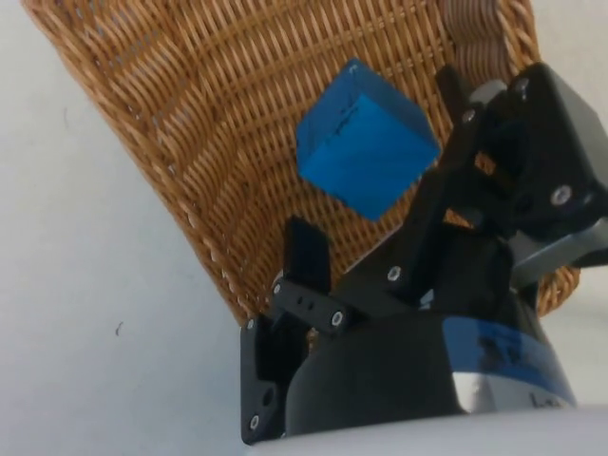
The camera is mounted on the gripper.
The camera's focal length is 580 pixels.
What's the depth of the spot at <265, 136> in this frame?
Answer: The depth is 0.326 metres.
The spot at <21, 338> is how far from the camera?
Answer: Depth: 0.448 metres.
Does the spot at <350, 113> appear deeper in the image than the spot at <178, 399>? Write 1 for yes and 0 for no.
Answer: 0
